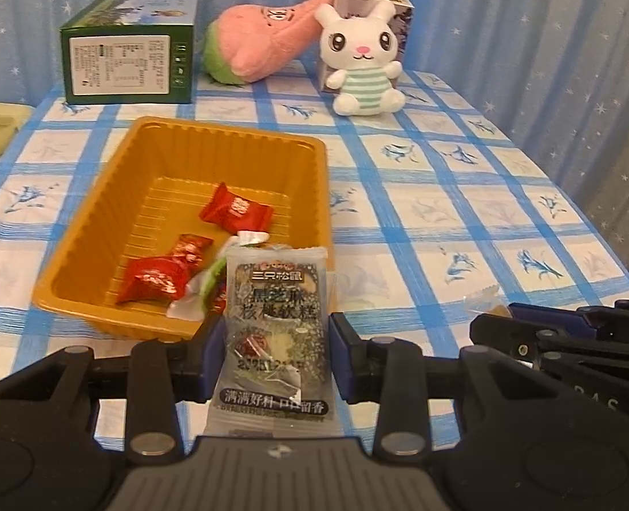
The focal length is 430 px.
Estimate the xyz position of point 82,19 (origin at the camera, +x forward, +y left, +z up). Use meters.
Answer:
(0.500, 0.345, 0.351)

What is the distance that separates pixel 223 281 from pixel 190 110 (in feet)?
1.19

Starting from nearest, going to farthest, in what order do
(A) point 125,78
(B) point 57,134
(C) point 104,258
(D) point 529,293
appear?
(C) point 104,258 < (D) point 529,293 < (B) point 57,134 < (A) point 125,78

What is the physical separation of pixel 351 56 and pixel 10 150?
1.681ft

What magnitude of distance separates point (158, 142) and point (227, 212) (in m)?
0.13

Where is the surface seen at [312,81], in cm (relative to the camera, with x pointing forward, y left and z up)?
(73.3, 0.0, 31.6)

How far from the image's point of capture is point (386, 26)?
1.948ft

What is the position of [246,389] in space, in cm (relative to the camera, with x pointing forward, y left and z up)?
(13.5, 2.2, -4.5)

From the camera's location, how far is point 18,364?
10.63 inches

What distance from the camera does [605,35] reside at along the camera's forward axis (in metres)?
0.80

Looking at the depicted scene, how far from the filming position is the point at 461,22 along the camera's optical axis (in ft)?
2.72

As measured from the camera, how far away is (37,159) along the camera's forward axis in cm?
44.4

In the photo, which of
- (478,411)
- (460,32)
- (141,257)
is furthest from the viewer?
(460,32)

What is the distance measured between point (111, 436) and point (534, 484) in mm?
276

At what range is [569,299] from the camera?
1.448 ft

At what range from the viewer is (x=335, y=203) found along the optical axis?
494 mm

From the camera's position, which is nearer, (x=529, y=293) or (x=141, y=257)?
(x=141, y=257)

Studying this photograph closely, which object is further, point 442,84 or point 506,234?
point 442,84

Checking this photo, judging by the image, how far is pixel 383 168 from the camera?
560mm

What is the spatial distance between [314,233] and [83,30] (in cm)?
45.6

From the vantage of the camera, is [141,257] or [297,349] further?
[141,257]

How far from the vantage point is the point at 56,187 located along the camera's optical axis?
1.377 ft

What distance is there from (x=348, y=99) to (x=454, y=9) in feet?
1.50
